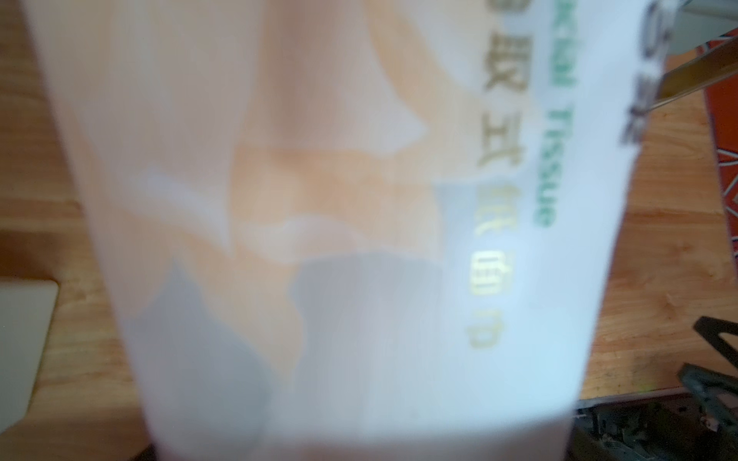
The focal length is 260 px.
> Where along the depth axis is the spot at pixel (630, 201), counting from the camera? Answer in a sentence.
The spot at pixel (630, 201) sits 43.9 centimeters from the camera.
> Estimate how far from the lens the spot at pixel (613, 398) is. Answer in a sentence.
The distance between the lens and the spot at pixel (613, 398) is 38.7 centimeters.
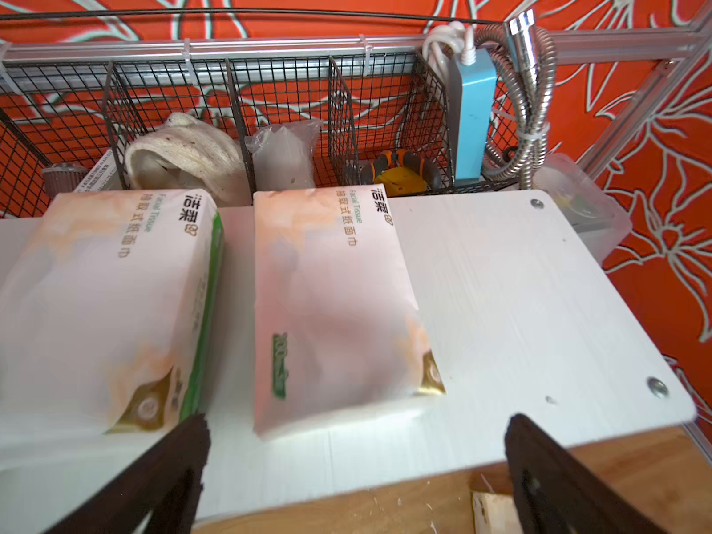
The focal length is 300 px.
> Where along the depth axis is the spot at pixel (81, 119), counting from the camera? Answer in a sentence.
The spot at pixel (81, 119) sits 33.2 centimeters from the camera.
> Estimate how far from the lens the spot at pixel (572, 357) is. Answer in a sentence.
The distance between the lens and the spot at pixel (572, 357) is 20.9 centimeters.
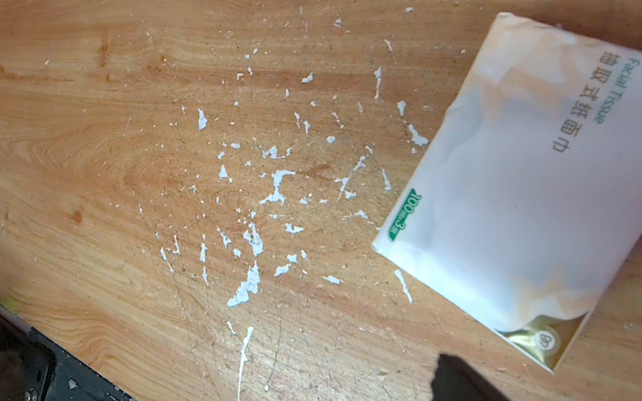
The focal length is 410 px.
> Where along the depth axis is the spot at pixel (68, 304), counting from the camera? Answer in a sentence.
The spot at pixel (68, 304) sits 38.5 centimeters from the camera.
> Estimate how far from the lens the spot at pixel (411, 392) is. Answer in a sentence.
The distance between the lens and the spot at pixel (411, 392) is 27.5 centimeters.
